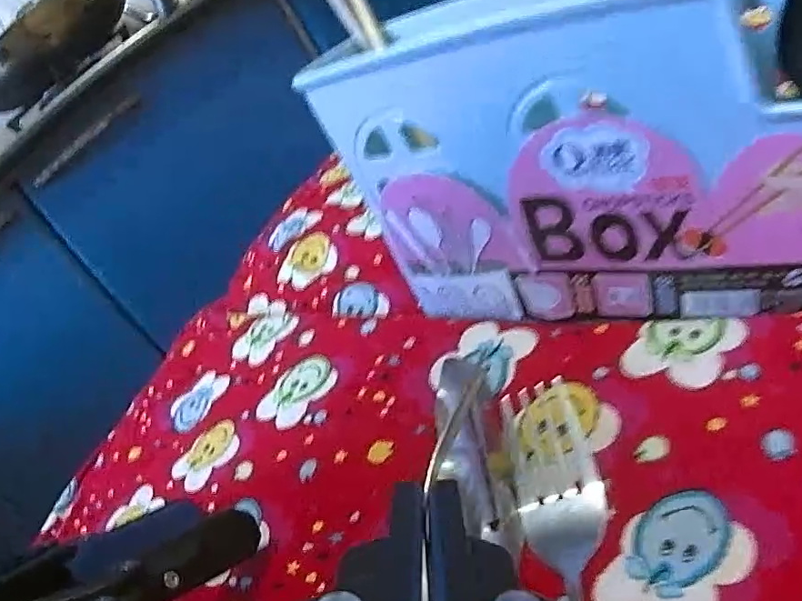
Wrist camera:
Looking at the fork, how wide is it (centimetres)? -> Approximately 2.6 cm
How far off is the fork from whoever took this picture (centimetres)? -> Approximately 15.4 cm
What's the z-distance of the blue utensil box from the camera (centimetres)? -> Approximately 14.3 cm
